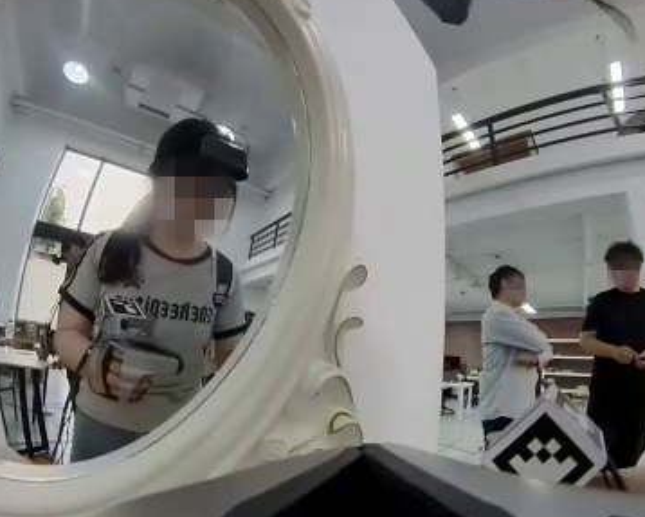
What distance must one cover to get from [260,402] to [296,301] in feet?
0.323

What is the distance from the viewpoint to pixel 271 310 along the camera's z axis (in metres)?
0.251

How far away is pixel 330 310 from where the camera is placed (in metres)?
0.285

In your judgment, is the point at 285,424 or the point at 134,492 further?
the point at 285,424

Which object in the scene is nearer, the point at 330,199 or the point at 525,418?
the point at 525,418

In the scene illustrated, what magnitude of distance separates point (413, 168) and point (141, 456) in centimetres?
58.9

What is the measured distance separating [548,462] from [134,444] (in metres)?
0.306

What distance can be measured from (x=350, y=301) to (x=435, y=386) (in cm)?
33.2

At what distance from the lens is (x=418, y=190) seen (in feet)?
1.744

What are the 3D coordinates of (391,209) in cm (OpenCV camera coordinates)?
(11.3, -8.3, 44.6)

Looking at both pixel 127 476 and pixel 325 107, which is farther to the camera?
pixel 325 107

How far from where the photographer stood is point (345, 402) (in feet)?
0.950

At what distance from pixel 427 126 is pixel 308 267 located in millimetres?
554

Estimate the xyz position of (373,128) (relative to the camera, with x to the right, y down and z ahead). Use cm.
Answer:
(8.1, -21.7, 43.9)

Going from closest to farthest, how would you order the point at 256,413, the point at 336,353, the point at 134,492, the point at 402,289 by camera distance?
the point at 134,492, the point at 256,413, the point at 336,353, the point at 402,289

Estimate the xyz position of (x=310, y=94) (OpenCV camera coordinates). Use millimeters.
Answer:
(-17, -209, 334)

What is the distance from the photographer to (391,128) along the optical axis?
0.486 meters

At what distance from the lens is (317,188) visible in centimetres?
30.9

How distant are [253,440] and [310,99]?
1.277ft

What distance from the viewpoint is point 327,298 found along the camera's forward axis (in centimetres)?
27.8

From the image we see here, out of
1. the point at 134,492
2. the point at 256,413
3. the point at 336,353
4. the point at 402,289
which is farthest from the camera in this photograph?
the point at 402,289

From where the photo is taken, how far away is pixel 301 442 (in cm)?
22.7

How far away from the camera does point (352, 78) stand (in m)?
0.416
